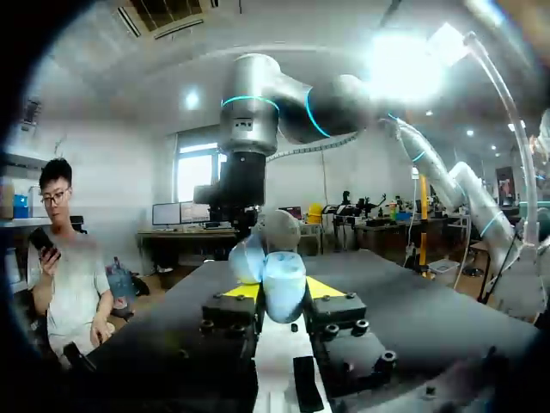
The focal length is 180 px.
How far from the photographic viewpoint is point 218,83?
1805 mm

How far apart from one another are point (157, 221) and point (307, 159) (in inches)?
99.08

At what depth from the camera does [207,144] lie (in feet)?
9.016

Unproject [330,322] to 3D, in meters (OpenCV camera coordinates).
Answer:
(0.022, 0.051, 0.069)

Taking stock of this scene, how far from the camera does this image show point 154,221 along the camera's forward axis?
2231 millimetres

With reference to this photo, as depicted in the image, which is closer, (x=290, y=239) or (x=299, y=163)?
(x=290, y=239)

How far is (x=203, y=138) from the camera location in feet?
8.997

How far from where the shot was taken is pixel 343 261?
1.981 feet

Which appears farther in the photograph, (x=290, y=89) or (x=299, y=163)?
(x=299, y=163)

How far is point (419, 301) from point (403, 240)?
4.639 ft

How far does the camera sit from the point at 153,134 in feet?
7.618

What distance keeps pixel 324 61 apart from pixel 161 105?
7.513 ft

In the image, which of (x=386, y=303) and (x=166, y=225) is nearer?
(x=386, y=303)

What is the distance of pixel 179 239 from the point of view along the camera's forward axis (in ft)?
8.421

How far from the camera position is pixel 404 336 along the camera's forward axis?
0.554 feet

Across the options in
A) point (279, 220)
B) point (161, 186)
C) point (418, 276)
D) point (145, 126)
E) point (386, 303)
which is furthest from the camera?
point (161, 186)

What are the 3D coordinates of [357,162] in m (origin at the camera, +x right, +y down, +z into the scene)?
(1.225, -0.789, 2.709)

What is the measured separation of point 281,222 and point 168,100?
7.690 ft

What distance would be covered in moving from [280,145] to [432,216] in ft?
8.119

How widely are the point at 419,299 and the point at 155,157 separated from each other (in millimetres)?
3453

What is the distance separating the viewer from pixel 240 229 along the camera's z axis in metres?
0.216

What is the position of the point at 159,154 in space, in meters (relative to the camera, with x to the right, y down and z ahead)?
(-2.181, -0.989, 2.540)

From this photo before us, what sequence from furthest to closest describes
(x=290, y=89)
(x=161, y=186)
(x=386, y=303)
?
(x=161, y=186) > (x=386, y=303) > (x=290, y=89)
